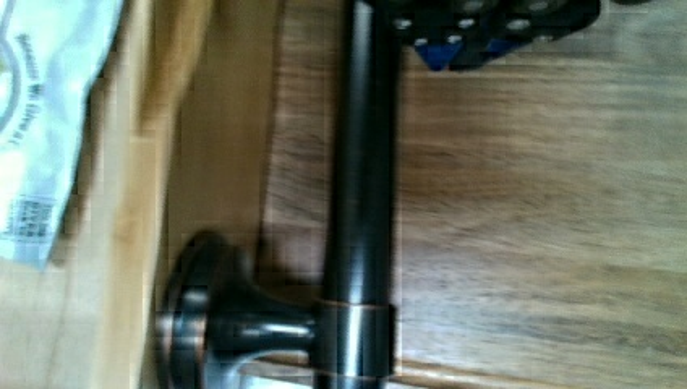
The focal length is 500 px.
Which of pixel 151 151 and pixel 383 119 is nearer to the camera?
pixel 151 151

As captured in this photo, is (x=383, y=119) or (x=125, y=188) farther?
(x=383, y=119)

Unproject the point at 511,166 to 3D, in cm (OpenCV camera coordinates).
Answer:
(6.8, -1.0, 21.4)

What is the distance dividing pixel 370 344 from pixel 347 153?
0.182 ft

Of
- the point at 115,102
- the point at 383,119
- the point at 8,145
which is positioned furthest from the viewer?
the point at 115,102

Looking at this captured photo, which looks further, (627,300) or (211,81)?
(627,300)

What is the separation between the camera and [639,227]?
20.5cm

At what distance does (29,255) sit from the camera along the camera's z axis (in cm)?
19.4

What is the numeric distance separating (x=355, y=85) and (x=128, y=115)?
0.064 m

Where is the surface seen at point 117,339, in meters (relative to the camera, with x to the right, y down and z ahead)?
(-0.056, 0.036, 0.121)

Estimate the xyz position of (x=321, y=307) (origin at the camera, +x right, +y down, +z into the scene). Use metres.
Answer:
(-0.009, 0.034, 0.144)

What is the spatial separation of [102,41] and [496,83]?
6.60 inches

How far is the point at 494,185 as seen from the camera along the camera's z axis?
0.700 ft

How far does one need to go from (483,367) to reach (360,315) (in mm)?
87

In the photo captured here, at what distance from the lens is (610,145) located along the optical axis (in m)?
0.211

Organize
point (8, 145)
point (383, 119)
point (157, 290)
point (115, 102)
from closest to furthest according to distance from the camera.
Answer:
1. point (157, 290)
2. point (383, 119)
3. point (8, 145)
4. point (115, 102)

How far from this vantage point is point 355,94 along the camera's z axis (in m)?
0.152

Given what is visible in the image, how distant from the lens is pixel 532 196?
21.1 cm

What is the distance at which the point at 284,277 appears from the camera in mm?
214

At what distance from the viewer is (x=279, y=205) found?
8.68 inches

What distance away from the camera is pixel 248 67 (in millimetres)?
192

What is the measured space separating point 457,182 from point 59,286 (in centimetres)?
17.3

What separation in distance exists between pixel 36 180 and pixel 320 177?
0.112 m
